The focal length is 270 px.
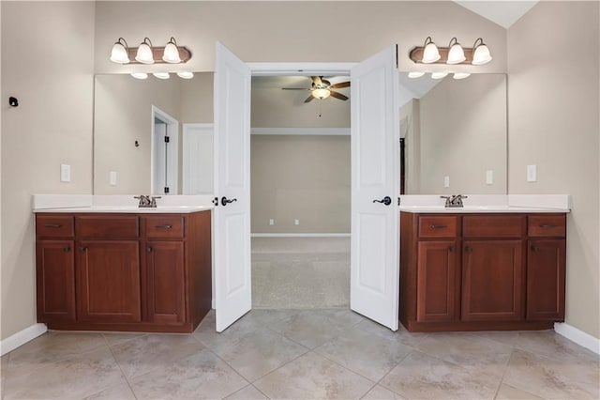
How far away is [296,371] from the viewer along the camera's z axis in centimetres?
151

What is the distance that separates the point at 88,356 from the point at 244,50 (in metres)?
2.54

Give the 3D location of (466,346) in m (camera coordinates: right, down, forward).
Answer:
(1.09, 0.95, 1.78)

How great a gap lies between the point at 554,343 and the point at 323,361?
5.15 ft

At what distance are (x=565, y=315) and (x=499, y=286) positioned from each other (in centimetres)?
51

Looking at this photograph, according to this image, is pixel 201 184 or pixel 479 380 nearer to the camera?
pixel 479 380

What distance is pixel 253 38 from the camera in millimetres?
2441

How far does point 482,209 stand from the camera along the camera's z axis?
197 cm

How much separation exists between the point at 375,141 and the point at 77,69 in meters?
2.52

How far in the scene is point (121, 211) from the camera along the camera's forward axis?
1.91 metres

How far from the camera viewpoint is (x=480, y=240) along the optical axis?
1941mm

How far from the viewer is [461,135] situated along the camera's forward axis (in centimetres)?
253

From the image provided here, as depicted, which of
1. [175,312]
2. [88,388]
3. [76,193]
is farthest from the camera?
[76,193]

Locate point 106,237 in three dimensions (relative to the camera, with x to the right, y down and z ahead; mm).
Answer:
(-1352, 259, 1908)

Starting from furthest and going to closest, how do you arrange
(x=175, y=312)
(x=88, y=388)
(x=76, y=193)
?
(x=76, y=193) > (x=175, y=312) > (x=88, y=388)

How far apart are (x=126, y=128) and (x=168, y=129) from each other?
0.35 meters

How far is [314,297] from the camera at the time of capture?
265 centimetres

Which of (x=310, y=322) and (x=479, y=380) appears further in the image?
(x=310, y=322)

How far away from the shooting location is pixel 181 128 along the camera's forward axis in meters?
2.56

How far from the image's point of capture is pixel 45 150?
6.48 feet

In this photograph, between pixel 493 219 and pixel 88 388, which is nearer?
pixel 88 388

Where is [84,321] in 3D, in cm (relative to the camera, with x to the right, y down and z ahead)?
(-152, 86, 193)

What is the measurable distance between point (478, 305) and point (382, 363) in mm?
890
